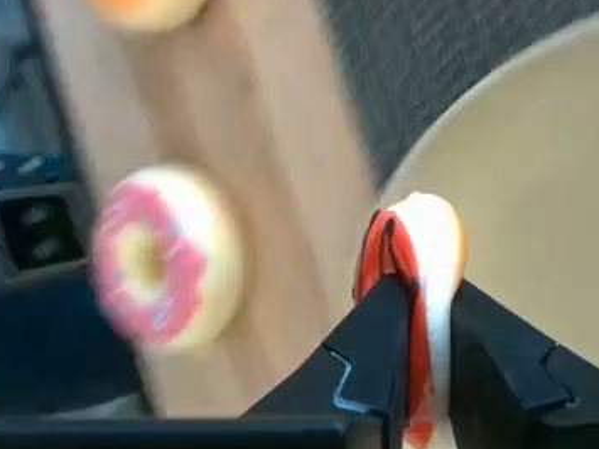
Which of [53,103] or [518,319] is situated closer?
[518,319]

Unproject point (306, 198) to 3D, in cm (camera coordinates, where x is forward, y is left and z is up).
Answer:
(21.8, -0.3, 1.0)

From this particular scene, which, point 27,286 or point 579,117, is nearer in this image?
point 579,117

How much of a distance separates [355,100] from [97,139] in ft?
0.57

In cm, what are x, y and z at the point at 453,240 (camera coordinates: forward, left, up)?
(9.6, -2.8, -0.3)

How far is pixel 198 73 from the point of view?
25.1 centimetres

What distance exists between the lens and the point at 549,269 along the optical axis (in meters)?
0.15

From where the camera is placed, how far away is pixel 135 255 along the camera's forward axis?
0.25 m

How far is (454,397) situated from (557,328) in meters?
0.08

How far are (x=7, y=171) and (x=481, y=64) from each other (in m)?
0.26

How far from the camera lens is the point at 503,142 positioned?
145 mm

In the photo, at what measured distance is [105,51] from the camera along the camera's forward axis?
297 millimetres

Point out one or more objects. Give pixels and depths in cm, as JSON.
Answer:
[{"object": "small red donut", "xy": [412, 286], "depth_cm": 9.3}]

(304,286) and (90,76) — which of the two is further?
(90,76)

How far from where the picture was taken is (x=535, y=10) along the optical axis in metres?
0.15

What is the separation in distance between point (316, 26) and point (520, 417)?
0.17 m

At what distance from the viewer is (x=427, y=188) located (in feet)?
0.52

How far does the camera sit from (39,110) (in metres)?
0.35
